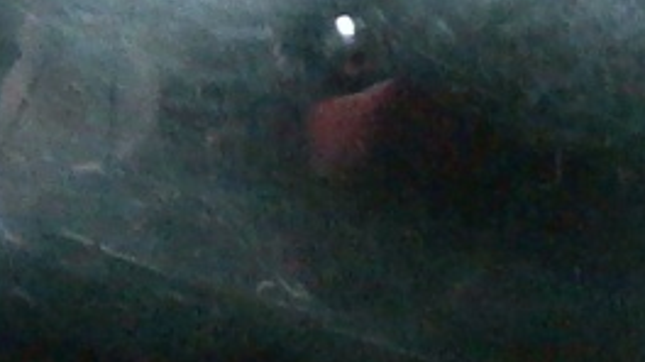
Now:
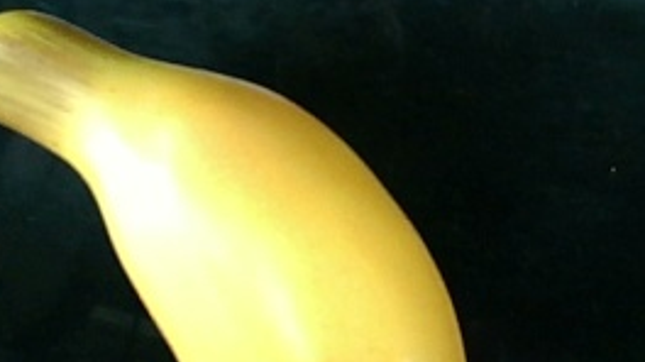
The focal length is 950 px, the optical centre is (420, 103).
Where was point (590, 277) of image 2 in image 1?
[620, 127]
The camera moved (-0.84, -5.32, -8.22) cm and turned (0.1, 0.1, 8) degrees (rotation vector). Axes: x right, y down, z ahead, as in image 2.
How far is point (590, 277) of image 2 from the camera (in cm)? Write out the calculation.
Match in image 1: (620, 127)
Lens distortion: small
With the camera's turn undone = (620, 127) rotated by (-0.1, -0.1, -8) degrees = (620, 101)
Parallax in y = 101 − 277 = -176 px
Pixels from centre = 101 − 103 = -2 px
Depth = (focal length × move down − pixels from centre × move ahead) / parallax = (950 × (-5.32) − (-2) × (-8.22)) / (-176) = (-5054 − 16.44) / (-176) = -5070.44 / (-176) = 28.8 cm
